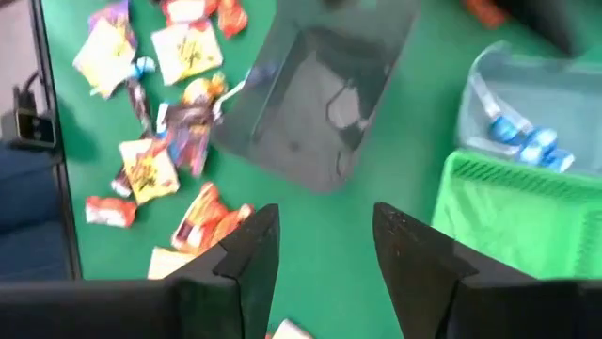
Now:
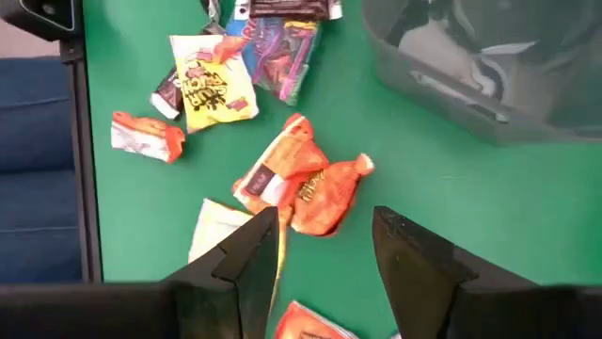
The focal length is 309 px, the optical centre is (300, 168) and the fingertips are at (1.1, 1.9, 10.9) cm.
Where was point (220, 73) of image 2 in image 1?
[153, 164]
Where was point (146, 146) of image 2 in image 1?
[109, 218]
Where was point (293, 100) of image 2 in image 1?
[200, 176]
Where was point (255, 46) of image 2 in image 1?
[176, 142]
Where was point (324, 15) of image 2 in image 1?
[212, 121]
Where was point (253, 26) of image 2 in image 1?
[171, 131]
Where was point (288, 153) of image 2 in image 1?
[201, 210]
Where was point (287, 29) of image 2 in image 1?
[191, 131]
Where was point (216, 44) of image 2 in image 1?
[149, 145]
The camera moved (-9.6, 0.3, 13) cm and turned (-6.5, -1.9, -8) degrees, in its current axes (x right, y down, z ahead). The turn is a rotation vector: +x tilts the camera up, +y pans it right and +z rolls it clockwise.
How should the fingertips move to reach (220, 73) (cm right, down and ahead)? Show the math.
In image 1: (153, 164)
Lens distortion: small
Corrected for the turn = (153, 164) rotated by (6.5, 1.9, 8) degrees = (168, 109)
Parallax in x = 168 - 220 = -52 px
Pixels from centre = 168 - 300 = -132 px
Depth = (focal length * move right - pixels from centre * move ahead) / parallax = (309 * (-9.6) - (-132) * 13) / (-52) = (-2966.4 - (-1716)) / (-52) = -1250.4 / (-52) = 24.0 cm
Right of the camera = (x - centre x) * depth / focal length = (220 - 300) * 24.0 / 309 = -6.2 cm
Down from the camera = (y - centre y) * depth / focal length = (73 - 168) * 24.0 / 309 = -7.4 cm
From the fingertips = (right, down, depth) - fingertips = (-6.2, -7.4, 24.0) - (1.1, 1.9, 10.9) = (-7.3, -9.3, 13.1) cm
Is that point where the fingertips would close? no
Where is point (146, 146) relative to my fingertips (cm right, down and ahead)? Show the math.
In image 1: (109, 218)
Lens distortion: small, but the shift is too small to rely on once the turn is undone
Estimated depth ~ 24.5 cm
Right of the camera ~ -12.4 cm
Down from the camera ~ -1.8 cm
From the fingertips = (right, down, depth) - fingertips = (-12.4, -1.8, 24.5) - (1.1, 1.9, 10.9) = (-13.5, -3.7, 13.6) cm
Is that point where the fingertips would close? no
